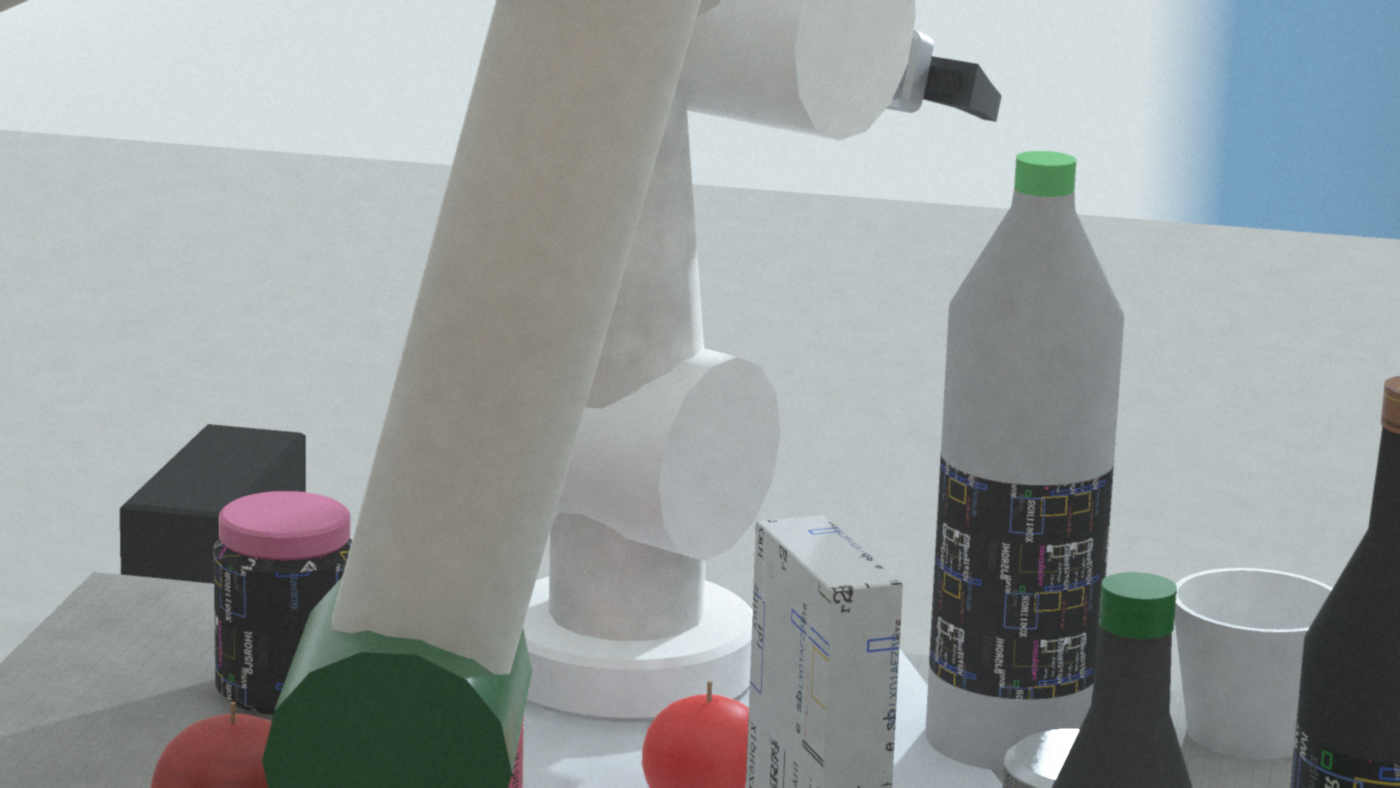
Okay, the spot at pixel (827, 261) versus the jar located at (271, 587): which one's closer to the camera?
the jar located at (271, 587)
I'm trying to figure out if the bottle located at (1024, 477) or the spot at pixel (345, 699) is closer to the camera. Which?
the spot at pixel (345, 699)
i need the depth for the cup located at (1244, 657)
(in m)
1.80 m
Tell me the distance between the jar located at (271, 587) and the spot at pixel (289, 500). (in m)
0.06 m
The spot at pixel (289, 500) and the spot at pixel (1344, 237): how much farther off is the second one? (in m)
4.26 m
Please report the distance between the lens and the spot at pixel (844, 741). (in m)
1.57 m
